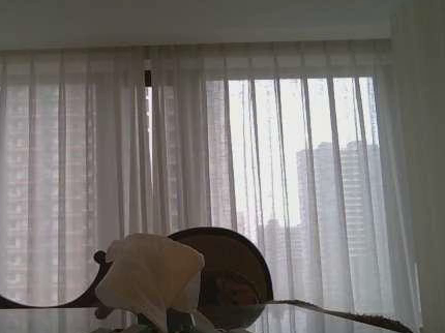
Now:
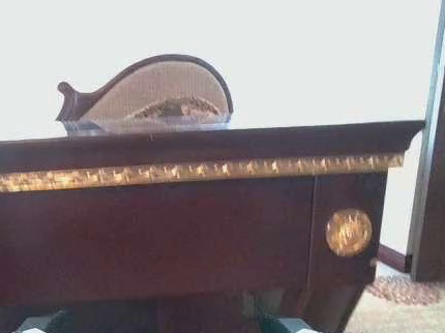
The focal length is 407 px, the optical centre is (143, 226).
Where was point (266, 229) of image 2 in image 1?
out of view
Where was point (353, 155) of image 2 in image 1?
out of view
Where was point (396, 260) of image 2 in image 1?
out of view
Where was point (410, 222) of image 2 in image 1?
out of view
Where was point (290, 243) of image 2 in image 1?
out of view
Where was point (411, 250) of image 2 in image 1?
out of view
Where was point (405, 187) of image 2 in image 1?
out of view
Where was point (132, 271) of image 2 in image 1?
out of view
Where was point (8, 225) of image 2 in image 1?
out of view
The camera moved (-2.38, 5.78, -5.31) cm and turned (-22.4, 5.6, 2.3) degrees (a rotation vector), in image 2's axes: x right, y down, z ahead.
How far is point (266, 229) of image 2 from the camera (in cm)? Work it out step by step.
In image 1: out of view, so can't triangulate
Depth ≈ 37.6 cm
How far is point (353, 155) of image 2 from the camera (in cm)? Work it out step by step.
In image 1: out of view, so can't triangulate
Depth ≈ 35.9 cm
